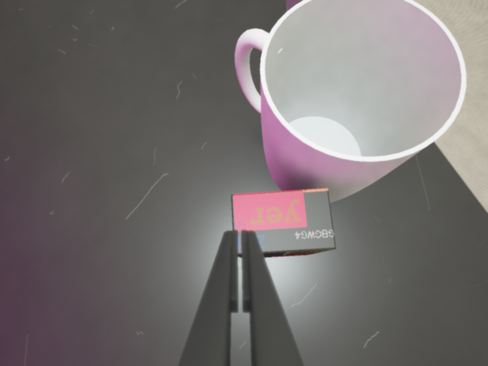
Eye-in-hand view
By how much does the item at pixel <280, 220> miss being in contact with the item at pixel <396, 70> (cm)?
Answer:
0.6
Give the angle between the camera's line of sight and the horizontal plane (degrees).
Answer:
74
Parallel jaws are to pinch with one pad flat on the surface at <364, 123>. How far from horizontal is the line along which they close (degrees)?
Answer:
5
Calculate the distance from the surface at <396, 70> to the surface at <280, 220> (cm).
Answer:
11.9
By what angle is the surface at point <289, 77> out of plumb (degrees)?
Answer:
2
